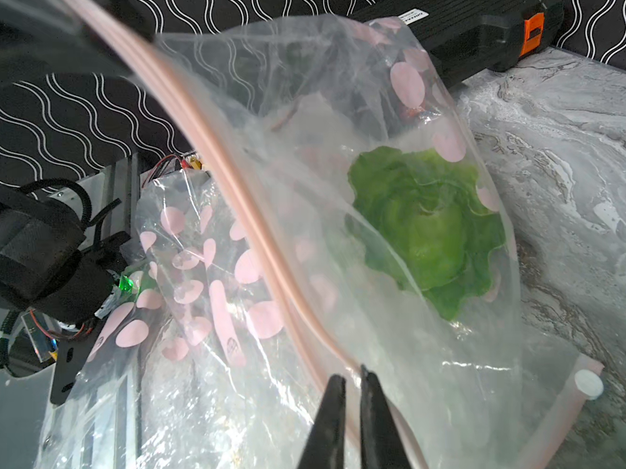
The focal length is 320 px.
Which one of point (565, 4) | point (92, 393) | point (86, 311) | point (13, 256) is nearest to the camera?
point (13, 256)

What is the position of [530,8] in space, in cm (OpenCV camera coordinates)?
(32.3, -31.4, 41.1)

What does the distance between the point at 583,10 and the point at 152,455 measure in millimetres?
761

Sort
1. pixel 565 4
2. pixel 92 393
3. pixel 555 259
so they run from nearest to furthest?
pixel 555 259 < pixel 92 393 < pixel 565 4

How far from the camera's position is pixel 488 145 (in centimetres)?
38.3

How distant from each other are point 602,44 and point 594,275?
406mm

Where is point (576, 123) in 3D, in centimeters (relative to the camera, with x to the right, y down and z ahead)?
(34.4, -13.5, 36.1)

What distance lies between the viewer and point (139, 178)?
1.883ft

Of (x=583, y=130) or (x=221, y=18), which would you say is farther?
(x=221, y=18)

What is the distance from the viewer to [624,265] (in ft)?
0.836

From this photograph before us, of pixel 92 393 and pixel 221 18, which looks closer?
pixel 92 393

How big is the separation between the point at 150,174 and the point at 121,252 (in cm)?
16.5

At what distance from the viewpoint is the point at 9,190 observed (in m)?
0.322

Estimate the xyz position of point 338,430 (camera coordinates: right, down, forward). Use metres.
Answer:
(0.006, 0.042, 0.076)

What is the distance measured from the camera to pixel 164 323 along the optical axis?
366 millimetres

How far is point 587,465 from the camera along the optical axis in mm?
200

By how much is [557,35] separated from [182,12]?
0.625 m

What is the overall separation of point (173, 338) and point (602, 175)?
1.618ft

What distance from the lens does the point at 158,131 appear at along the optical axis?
607 millimetres

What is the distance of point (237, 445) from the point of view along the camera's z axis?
27.9 centimetres

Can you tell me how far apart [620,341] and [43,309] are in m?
0.531

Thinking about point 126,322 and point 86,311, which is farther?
point 86,311

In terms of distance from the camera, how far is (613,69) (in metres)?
0.406
